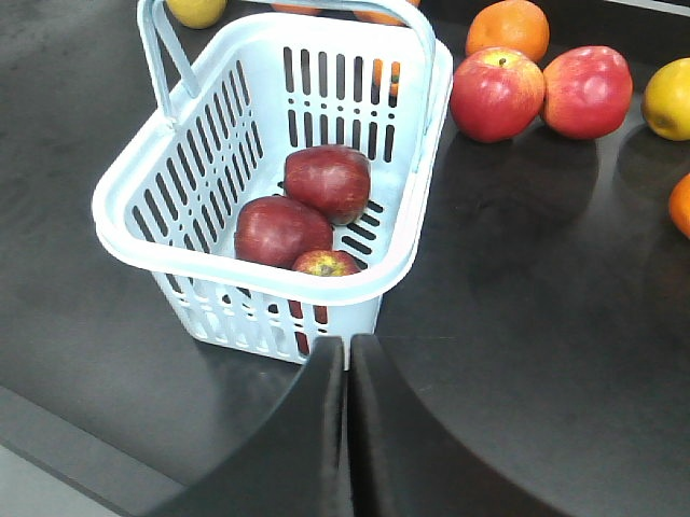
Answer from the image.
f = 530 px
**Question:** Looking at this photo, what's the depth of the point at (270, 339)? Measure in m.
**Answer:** The point at (270, 339) sits 0.384 m from the camera.

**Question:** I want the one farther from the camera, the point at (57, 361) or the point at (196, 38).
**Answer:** Given the point at (57, 361) and the point at (196, 38), the farther one from the lens is the point at (196, 38).

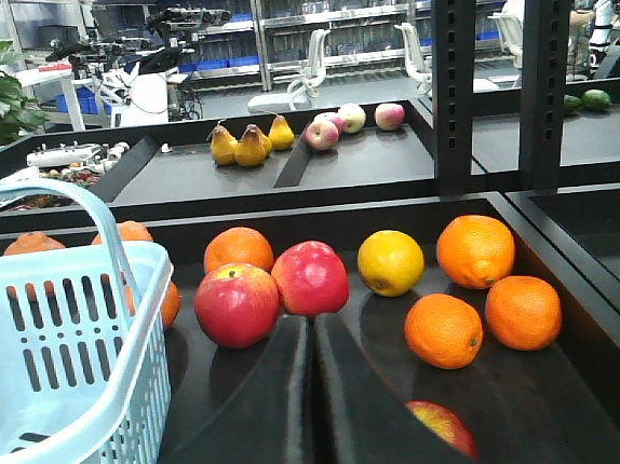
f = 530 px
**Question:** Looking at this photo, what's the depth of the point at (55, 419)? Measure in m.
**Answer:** The point at (55, 419) sits 0.508 m from the camera.

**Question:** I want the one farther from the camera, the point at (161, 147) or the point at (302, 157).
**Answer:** Given the point at (161, 147) and the point at (302, 157), the farther one from the lens is the point at (161, 147).

